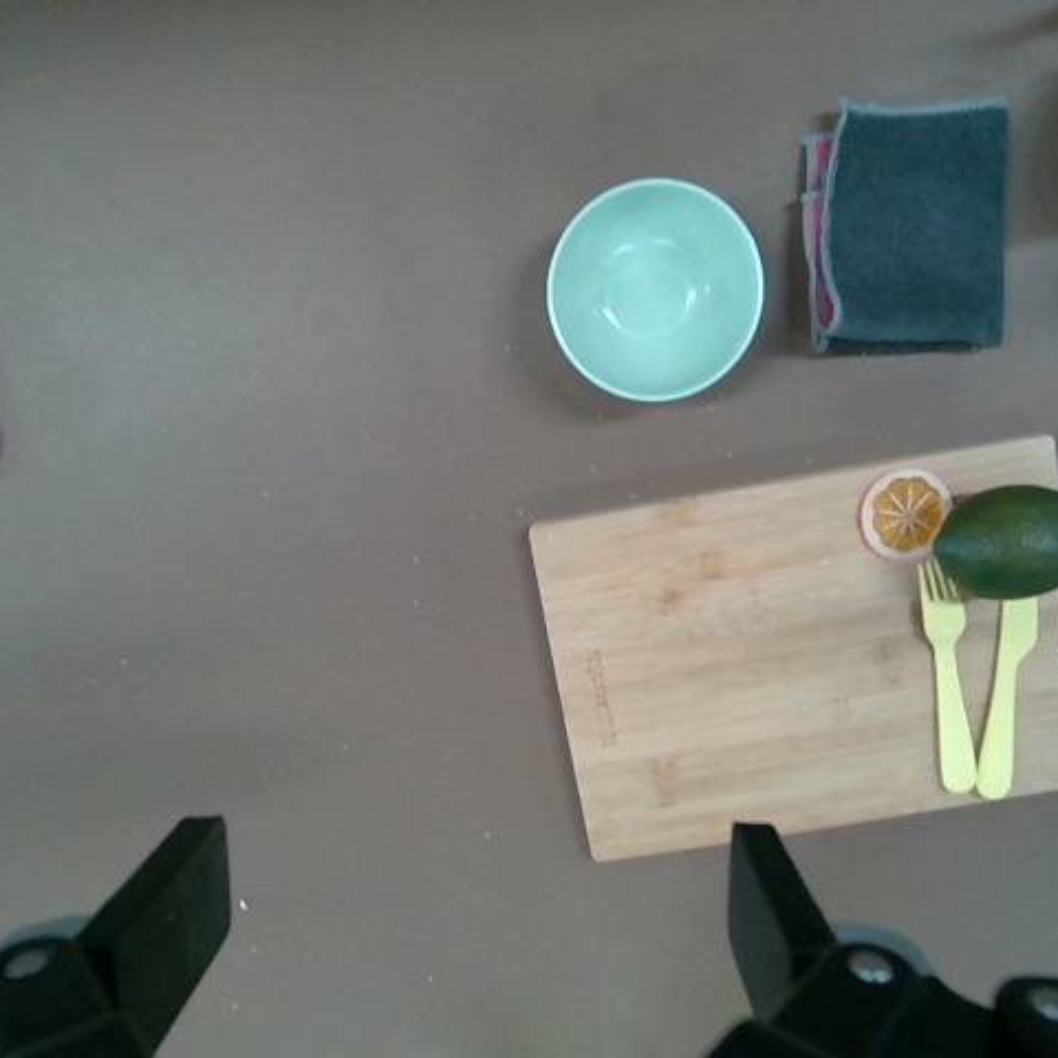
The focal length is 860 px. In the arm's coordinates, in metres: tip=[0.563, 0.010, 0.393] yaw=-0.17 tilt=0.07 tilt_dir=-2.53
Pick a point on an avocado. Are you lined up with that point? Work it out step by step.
Avocado: at (1019, 543)
Going straight down, the gripper lands at: (549, 527)
Gap right in the picture ≈ 0.265 m
Gap up in the picture ≈ -0.002 m
Picture right, in the arm's axes = (cos(yaw), sin(yaw)) = (cos(-0.17), sin(-0.17)) = (0.986, -0.169)
Picture up, in the arm's axes = (-sin(yaw), cos(yaw)) = (0.169, 0.986)
Move = gap right × picture right + gap up × picture up = 0.265 × (0.986, -0.169) + (-0.002) × (0.169, 0.986) = (0.261, -0.047) m
Target = tip + move = (0.563, 0.010) + (0.261, -0.047) = (0.824, -0.037) m
Distance to move = √(0.261² + (-0.047)²) = 0.265 m
Lined up (within 0.02 m)? 0.265 ≥ 0.02, so no
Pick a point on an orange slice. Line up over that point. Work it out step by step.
Orange slice: at (907, 514)
Going straight down, the gripper lands at: (549, 527)
Gap right in the picture ≈ 0.222 m
Gap up in the picture ≈ 0.007 m
Picture right, in the arm's axes = (cos(yaw), sin(yaw)) = (cos(-0.17), sin(-0.17)) = (0.986, -0.169)
Picture up, in the arm's axes = (-sin(yaw), cos(yaw)) = (0.169, 0.986)
Move = gap right × picture right + gap up × picture up = 0.222 × (0.986, -0.169) + 0.007 × (0.169, 0.986) = (0.220, -0.031) m
Target = tip + move = (0.563, 0.010) + (0.220, -0.031) = (0.783, -0.021) m
Distance to move = √(0.220² + (-0.031)²) = 0.222 m
Lined up already (within 0.02 m)? 0.222 ≥ 0.02, so no
